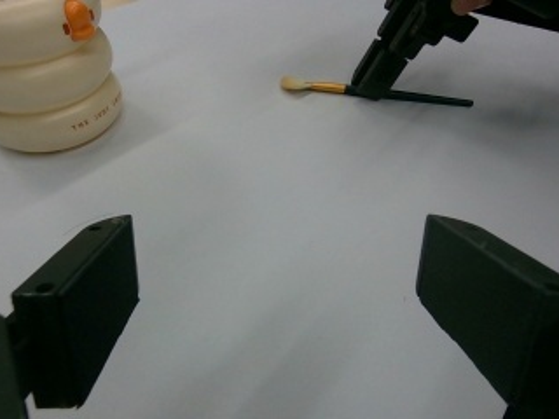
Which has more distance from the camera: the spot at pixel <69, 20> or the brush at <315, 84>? The brush at <315, 84>.
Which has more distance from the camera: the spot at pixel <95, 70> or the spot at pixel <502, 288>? The spot at pixel <95, 70>.
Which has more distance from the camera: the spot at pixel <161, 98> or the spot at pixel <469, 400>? The spot at pixel <161, 98>.
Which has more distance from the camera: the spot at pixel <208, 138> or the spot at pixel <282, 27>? The spot at pixel <282, 27>.
